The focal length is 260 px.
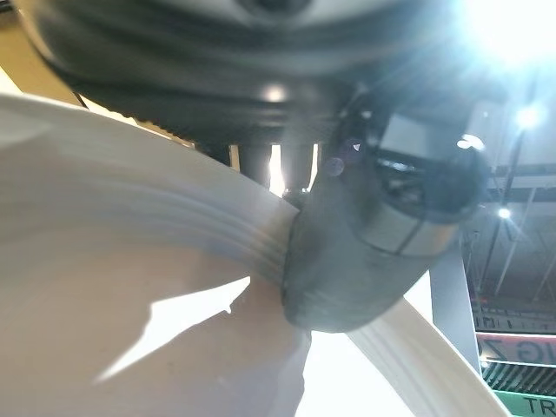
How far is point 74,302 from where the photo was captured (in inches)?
3.08

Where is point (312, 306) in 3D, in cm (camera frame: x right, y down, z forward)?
(0.6, 2.5, 7.5)

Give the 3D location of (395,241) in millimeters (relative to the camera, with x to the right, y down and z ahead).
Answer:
(21, 4, 54)

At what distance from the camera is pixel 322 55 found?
0.048 metres

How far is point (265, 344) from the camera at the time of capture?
0.298ft

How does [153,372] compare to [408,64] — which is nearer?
[408,64]

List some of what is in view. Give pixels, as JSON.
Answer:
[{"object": "plate", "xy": [131, 287]}]

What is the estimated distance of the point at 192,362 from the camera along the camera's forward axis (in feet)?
0.264

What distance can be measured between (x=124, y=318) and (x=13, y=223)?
0.042m

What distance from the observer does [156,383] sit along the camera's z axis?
0.075 m

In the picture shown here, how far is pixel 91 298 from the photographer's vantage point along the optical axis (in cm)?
8.1

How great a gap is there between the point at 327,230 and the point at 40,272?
84mm

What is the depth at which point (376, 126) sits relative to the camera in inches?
1.99

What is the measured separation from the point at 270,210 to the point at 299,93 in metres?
0.044

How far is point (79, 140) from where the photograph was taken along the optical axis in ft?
0.254

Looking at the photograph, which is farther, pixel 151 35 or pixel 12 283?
pixel 12 283

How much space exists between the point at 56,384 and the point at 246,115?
8.3cm
